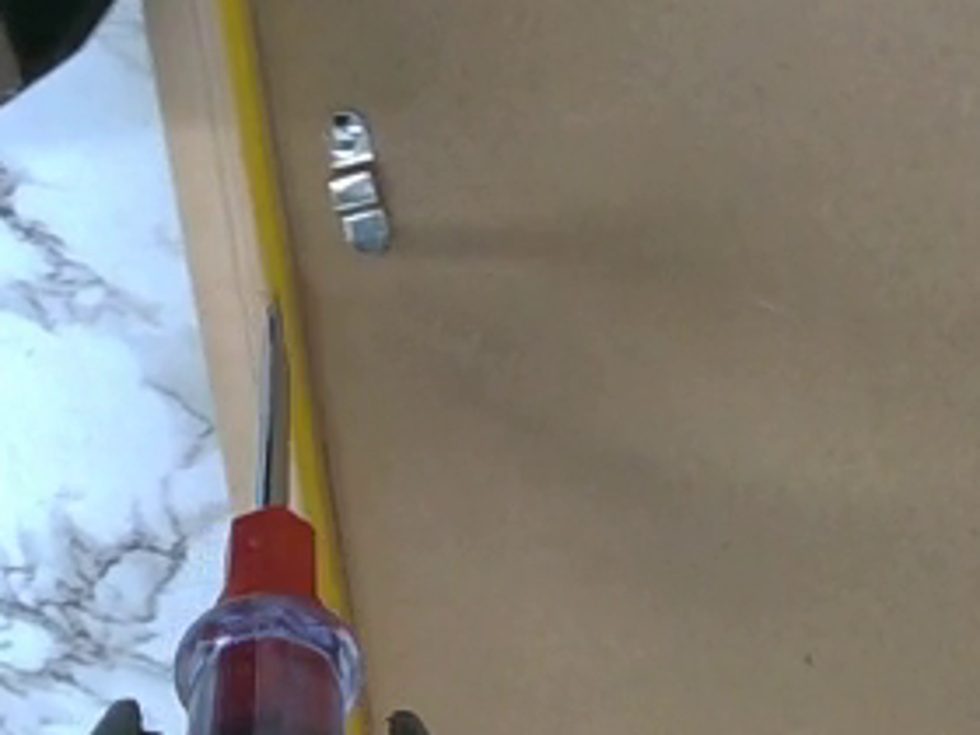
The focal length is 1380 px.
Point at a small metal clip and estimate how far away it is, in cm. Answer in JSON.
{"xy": [358, 204], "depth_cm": 23.1}
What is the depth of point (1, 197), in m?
0.277
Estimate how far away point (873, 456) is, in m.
0.207
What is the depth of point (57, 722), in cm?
32.1
